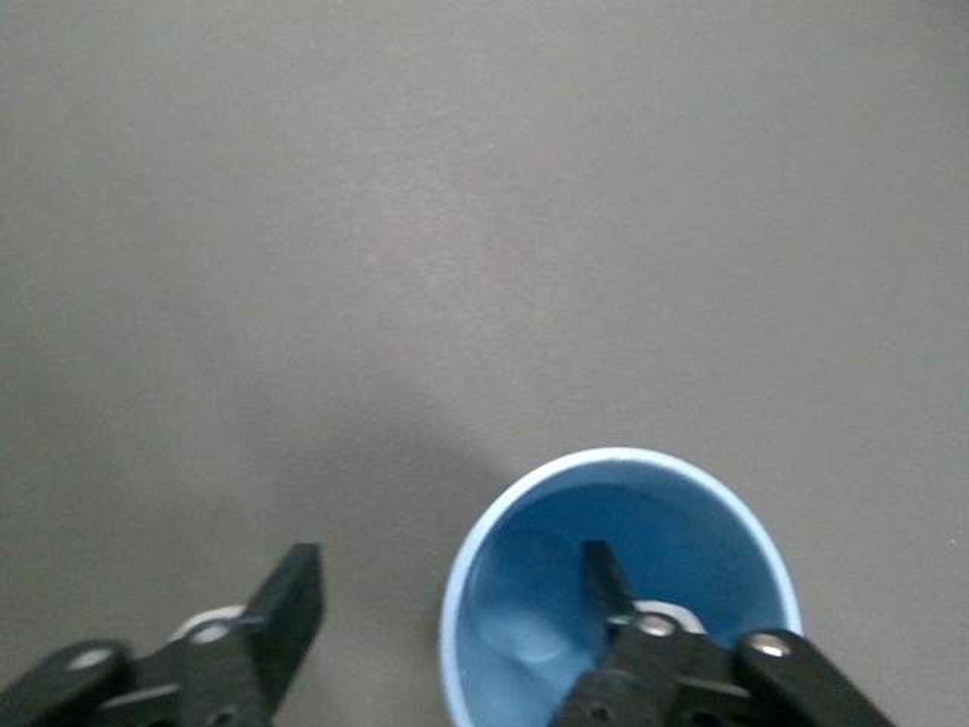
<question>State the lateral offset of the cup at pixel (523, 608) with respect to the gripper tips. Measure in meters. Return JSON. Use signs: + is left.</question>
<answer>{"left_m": -0.023}</answer>
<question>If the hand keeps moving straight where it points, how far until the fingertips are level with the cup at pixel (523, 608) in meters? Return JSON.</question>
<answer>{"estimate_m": 0.053}</answer>
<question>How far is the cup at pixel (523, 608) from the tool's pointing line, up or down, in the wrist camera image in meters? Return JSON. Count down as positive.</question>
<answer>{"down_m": 0.032}</answer>
